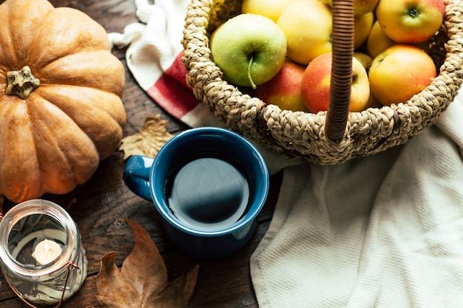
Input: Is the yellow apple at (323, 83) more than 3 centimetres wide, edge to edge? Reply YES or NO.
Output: YES.
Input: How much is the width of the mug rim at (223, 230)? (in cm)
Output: About 9.4 centimetres across.
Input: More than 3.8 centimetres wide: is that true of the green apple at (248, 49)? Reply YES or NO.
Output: YES.
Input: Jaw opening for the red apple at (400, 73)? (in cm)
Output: About 5.9 centimetres, judging by the image.
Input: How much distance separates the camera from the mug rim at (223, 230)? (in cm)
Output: The camera is 67.7 centimetres from the mug rim at (223, 230).
